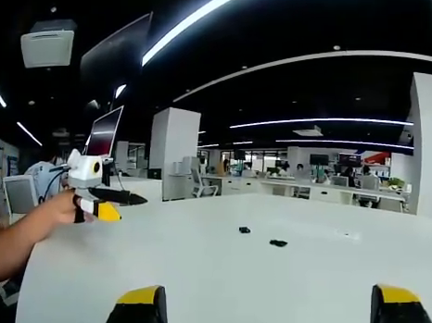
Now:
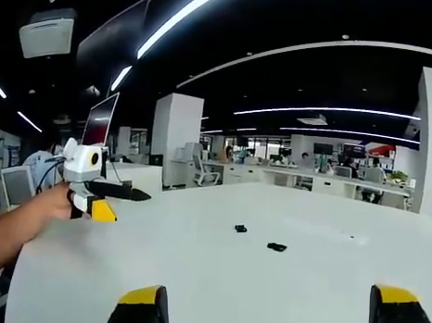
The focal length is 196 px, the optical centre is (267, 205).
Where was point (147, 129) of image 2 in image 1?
[145, 143]
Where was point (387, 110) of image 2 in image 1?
[381, 118]
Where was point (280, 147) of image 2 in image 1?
[276, 160]
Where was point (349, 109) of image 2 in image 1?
[344, 119]
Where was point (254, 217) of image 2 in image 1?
[255, 221]
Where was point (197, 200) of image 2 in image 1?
[198, 207]
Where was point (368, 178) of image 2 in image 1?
[364, 185]
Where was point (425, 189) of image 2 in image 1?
[422, 192]
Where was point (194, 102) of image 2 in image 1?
[190, 116]
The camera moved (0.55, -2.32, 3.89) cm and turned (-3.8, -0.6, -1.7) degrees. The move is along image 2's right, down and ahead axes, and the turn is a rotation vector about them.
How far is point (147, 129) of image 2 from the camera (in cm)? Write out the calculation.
Match in image 1: (145, 143)
Lens distortion: too large to triangulate
Depth by eye ≈ 463.2 cm
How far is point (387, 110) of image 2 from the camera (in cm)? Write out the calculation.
Match in image 1: (381, 118)
Lens distortion: too large to triangulate
Depth by eye ≈ 364.8 cm
